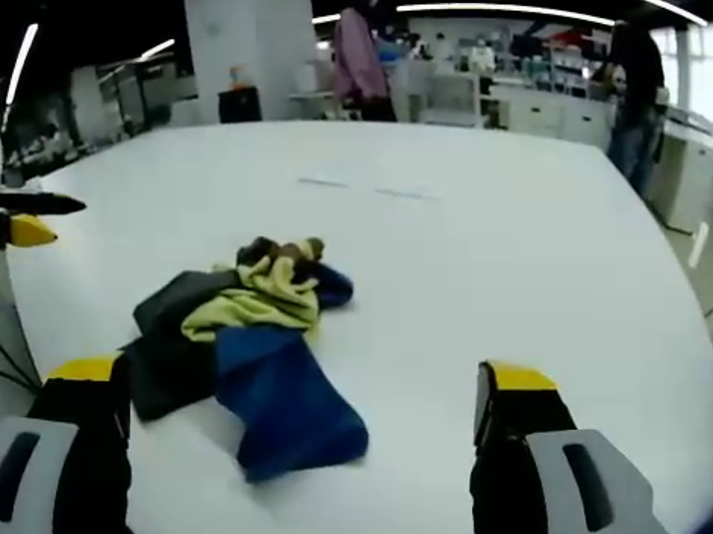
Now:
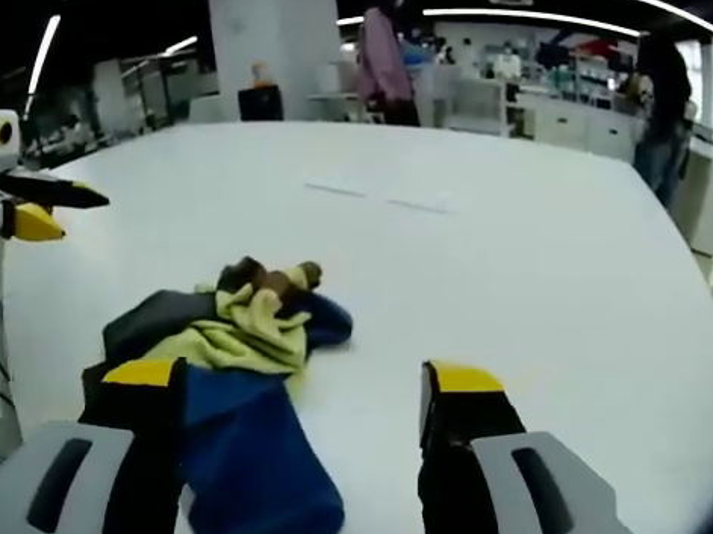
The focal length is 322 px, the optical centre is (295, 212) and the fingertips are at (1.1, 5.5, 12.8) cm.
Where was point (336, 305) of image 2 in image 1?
[337, 273]
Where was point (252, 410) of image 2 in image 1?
[277, 358]
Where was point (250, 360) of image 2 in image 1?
[275, 316]
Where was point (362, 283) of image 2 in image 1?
[356, 258]
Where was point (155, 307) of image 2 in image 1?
[183, 285]
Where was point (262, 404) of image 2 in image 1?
[285, 353]
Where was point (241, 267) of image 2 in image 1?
[254, 246]
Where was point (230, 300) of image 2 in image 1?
[251, 271]
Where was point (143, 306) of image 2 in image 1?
[171, 285]
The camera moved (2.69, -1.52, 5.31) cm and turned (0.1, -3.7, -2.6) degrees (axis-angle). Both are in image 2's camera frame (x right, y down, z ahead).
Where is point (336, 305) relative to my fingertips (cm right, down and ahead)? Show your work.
Match in image 1: (337, 273)
Lens distortion: too large to triangulate
Estimated depth ≈ 26.4 cm
Right of the camera ≈ 3.5 cm
Down from the camera ≈ 8.0 cm
Offset = (right, down, depth) - fingertips = (3.5, 8.0, 26.4) - (1.1, 5.5, 12.8) = (2.4, 2.5, 13.6) cm
Is that point where the fingertips would close? no
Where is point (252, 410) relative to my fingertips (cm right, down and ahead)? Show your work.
Match in image 1: (277, 358)
Lens distortion: too large to triangulate
Estimated depth ≈ 17.4 cm
Right of the camera ≈ -2.7 cm
Down from the camera ≈ 12.5 cm
Offset = (right, down, depth) - fingertips = (-2.7, 12.5, 17.4) - (1.1, 5.5, 12.8) = (-3.8, 7.0, 4.6) cm
Is that point where the fingertips would close? no
